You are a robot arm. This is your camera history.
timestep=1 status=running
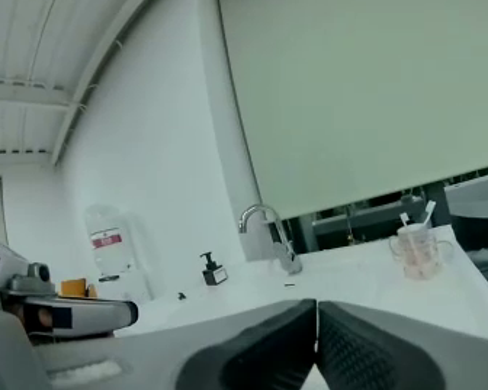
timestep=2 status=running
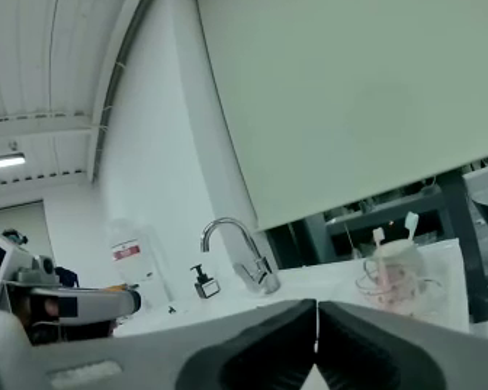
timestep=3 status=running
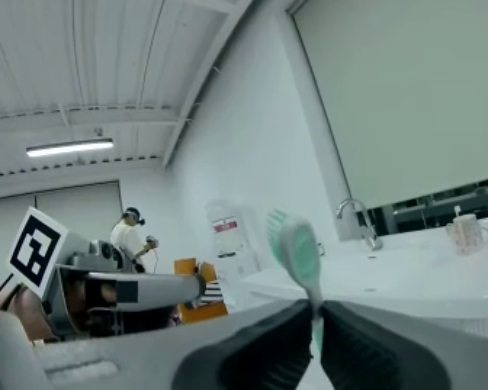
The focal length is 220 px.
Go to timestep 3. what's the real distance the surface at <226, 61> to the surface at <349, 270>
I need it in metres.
2.236 metres

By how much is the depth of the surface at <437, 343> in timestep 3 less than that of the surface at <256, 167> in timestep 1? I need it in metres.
1.060 metres

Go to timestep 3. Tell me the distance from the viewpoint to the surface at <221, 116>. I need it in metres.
2.289 metres

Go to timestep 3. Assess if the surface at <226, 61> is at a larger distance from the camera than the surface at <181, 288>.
yes

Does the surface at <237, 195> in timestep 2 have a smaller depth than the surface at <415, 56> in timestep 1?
no

